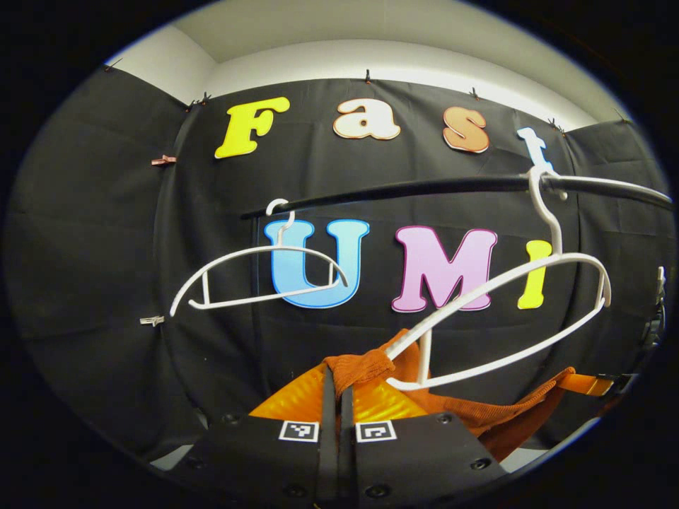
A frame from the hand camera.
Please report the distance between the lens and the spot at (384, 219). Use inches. 26.2 inches
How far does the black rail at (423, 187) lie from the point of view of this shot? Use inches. 8.5 inches
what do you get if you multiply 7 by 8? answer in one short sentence 7 times 8 is 56.
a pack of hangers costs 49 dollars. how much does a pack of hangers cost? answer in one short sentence a pack of hangers costs 49 dollars.
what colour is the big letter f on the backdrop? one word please yellow
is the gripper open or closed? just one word closed
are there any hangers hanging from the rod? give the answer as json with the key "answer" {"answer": "yes"}
